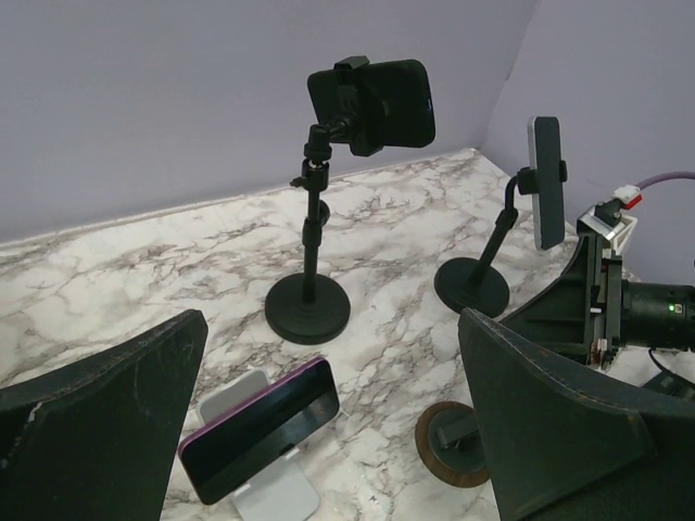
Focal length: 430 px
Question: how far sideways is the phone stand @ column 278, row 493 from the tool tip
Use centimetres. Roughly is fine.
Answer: 6 centimetres left

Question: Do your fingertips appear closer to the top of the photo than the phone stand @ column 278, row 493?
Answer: yes

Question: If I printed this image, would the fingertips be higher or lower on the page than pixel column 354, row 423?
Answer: higher

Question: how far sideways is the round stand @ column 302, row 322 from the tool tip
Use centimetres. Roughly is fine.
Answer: 5 centimetres left

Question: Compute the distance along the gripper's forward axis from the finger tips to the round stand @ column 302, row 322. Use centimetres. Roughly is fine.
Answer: 21 centimetres

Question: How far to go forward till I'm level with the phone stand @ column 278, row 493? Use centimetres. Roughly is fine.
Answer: 1 centimetre

